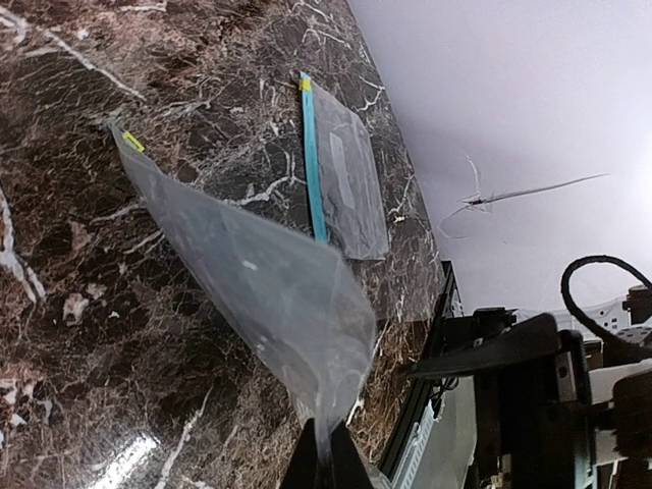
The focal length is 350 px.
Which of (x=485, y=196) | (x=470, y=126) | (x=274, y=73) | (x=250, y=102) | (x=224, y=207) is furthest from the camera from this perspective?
(x=485, y=196)

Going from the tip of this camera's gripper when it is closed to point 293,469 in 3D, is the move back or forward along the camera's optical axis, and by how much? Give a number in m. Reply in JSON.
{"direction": "back", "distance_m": 0.027}

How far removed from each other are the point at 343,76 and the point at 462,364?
0.424 meters

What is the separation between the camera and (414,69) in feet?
2.041

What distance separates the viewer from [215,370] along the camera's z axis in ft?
0.675

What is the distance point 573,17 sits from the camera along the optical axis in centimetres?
43.1

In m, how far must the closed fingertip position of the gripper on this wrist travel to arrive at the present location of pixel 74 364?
0.127

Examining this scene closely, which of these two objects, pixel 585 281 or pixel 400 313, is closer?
pixel 400 313

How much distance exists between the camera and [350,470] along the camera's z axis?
0.210ft

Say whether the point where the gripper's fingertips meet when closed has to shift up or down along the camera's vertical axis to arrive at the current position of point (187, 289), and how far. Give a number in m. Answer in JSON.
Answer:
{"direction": "up", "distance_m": 0.028}

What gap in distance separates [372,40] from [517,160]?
0.382m

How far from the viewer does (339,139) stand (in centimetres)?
39.2

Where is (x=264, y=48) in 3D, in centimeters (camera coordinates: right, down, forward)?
(-5.2, -19.5, 30.5)

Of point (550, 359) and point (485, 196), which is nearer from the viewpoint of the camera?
point (550, 359)

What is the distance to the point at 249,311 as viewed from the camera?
23.4cm

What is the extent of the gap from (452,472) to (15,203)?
829 mm

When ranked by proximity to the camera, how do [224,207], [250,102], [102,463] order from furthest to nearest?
[250,102], [224,207], [102,463]

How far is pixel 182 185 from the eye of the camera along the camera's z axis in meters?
0.209

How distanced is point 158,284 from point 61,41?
0.520 feet

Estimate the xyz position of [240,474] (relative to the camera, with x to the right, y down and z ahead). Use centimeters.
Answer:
(-5.2, 15.6, 20.0)

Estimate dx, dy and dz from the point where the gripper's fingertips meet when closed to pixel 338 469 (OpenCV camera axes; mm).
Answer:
(2, -6, -28)

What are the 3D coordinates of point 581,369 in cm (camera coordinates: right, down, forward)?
(13.9, 6.4, 13.9)

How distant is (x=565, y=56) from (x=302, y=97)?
540 millimetres

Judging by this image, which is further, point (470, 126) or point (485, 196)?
point (485, 196)

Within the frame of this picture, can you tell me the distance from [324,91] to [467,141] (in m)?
0.386

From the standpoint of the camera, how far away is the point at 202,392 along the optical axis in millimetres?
194

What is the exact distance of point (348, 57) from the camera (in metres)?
0.482
